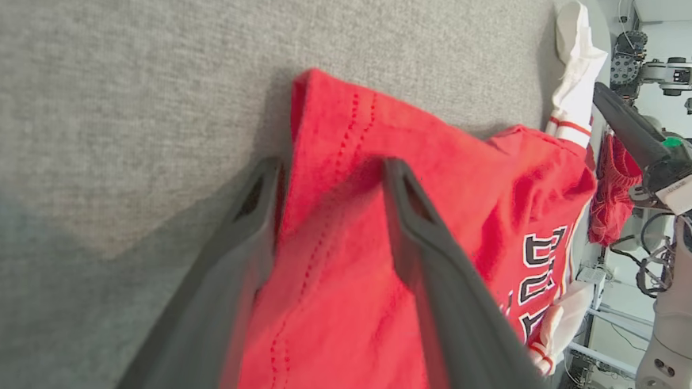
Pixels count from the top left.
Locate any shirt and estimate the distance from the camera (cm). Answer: column 327, row 288, 11.5cm
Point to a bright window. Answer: no bright window in view
